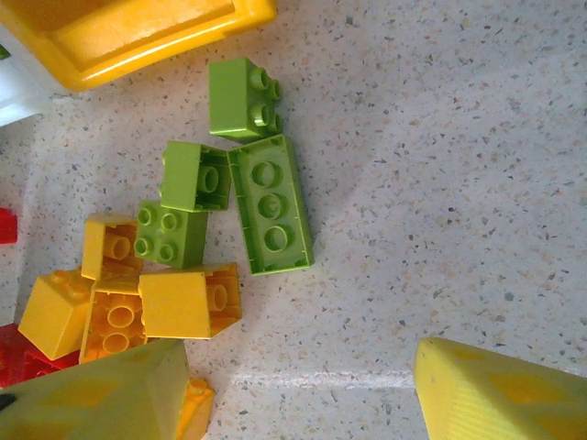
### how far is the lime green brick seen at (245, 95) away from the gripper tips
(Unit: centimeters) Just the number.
11.1

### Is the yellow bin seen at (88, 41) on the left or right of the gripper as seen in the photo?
left

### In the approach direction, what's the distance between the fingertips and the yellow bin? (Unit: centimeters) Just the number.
12.0

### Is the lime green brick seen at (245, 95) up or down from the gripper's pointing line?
up

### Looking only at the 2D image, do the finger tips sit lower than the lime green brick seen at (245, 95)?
yes

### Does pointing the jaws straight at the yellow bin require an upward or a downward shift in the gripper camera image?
up

